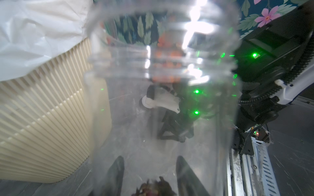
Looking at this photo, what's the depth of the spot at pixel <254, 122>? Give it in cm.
~31.0 centimeters.

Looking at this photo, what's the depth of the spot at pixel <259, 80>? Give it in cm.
~17.9 centimeters.

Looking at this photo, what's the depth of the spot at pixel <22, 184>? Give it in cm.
~23.8 centimeters.

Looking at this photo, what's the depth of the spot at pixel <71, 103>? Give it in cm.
~18.3 centimeters.

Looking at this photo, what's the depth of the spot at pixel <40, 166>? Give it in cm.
~18.6 centimeters.

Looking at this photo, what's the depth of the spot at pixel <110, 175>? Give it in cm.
~7.0 centimeters.

